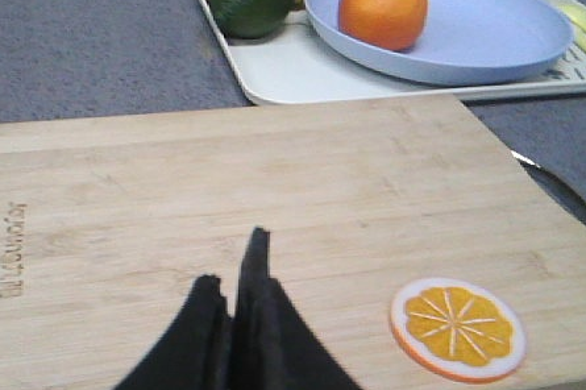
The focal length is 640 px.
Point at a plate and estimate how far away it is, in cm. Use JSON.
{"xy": [489, 33], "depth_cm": 61.2}
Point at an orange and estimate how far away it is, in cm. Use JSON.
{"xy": [383, 4], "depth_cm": 51.2}
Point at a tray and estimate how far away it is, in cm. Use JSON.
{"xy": [314, 74], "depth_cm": 52.6}
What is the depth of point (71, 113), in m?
0.457
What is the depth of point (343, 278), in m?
0.313
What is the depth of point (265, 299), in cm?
10.8
